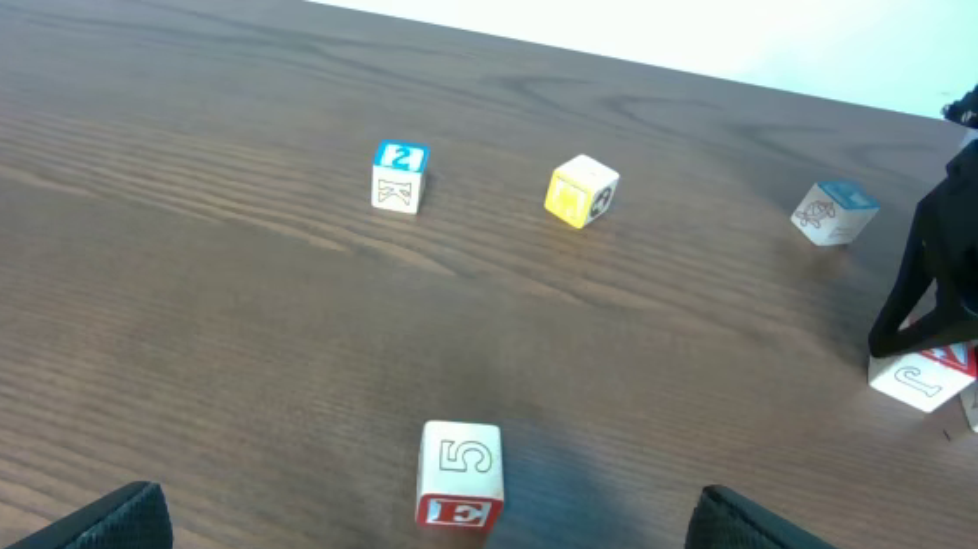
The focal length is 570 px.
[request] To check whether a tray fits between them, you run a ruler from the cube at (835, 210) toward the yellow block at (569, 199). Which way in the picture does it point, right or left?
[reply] left
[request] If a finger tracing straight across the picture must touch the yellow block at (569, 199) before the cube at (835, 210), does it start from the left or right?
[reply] left
